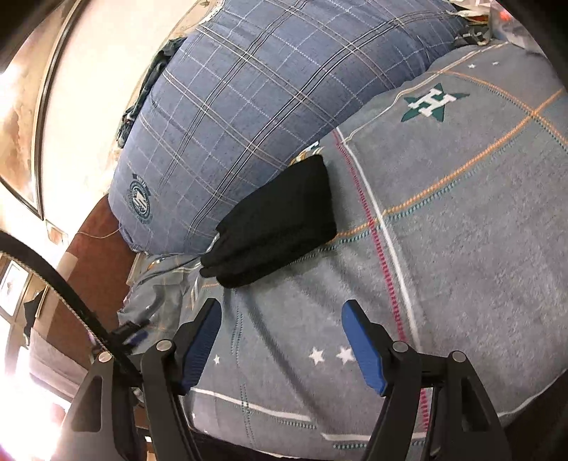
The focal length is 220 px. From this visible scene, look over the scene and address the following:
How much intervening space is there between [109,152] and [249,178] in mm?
823

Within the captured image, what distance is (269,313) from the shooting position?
262mm

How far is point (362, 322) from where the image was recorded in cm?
9.3

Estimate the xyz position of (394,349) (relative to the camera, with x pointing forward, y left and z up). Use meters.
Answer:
(0.071, -0.045, -0.042)

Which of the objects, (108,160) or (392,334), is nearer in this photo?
(392,334)

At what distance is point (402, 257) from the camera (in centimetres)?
16.7

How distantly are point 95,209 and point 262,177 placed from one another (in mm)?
908

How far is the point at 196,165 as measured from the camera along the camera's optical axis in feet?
1.671

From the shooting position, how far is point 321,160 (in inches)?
11.63

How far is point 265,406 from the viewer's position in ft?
0.668

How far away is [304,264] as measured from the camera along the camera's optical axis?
253 millimetres

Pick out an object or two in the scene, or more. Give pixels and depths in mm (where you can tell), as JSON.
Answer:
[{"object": "grey bedsheet", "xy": [462, 248], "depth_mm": 126}, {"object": "blue plaid pillow", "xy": [248, 106], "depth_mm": 405}, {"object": "black pants", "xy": [275, 220], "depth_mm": 244}, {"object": "pale wall", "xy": [88, 89]}]

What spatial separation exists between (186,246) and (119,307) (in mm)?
424

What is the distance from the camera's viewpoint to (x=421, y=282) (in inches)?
5.69

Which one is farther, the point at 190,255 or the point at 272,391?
the point at 190,255

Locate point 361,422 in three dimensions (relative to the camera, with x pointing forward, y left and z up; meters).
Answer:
(0.126, -0.066, -0.147)

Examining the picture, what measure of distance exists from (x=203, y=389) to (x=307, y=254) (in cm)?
29.8

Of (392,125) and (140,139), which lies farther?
(140,139)
